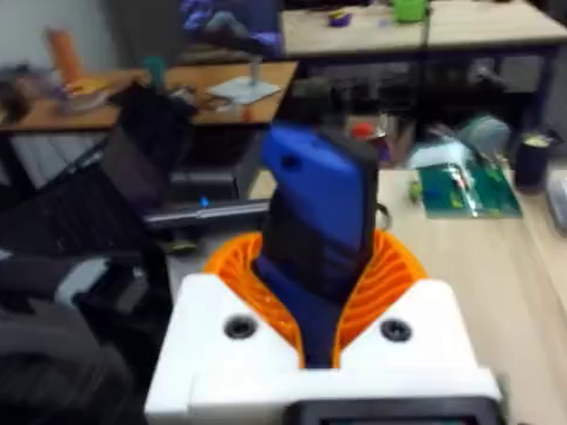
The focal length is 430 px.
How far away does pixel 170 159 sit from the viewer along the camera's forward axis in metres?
0.764

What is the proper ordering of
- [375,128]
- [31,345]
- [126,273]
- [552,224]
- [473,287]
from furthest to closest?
[375,128], [552,224], [473,287], [31,345], [126,273]

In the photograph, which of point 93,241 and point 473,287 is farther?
point 93,241

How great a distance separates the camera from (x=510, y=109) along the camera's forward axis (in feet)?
5.663

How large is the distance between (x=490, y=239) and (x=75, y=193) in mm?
783

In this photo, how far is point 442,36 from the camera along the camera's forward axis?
6.423ft

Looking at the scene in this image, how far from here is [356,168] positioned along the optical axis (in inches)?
5.70

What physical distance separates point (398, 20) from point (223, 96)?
49.32 inches

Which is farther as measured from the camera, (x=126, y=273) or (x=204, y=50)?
(x=204, y=50)

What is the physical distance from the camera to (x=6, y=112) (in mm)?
1661

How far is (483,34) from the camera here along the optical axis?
1.901 metres

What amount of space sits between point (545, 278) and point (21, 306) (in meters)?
0.623

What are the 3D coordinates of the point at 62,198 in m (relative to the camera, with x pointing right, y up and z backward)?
(-0.442, 0.027, -0.887)

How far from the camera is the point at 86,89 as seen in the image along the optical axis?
1.656m

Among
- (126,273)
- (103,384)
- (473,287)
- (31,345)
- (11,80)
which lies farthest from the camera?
(11,80)

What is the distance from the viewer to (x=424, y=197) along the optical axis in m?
0.743

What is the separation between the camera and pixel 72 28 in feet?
8.602

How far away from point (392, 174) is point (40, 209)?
685 millimetres

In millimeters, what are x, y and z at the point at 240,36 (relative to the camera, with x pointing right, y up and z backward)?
(-149, 615, -1504)

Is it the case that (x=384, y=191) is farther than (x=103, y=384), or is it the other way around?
(x=103, y=384)

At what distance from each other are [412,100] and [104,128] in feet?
4.506

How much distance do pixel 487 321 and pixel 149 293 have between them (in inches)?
15.79

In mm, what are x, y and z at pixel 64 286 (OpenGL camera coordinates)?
(-202, -68, -412)
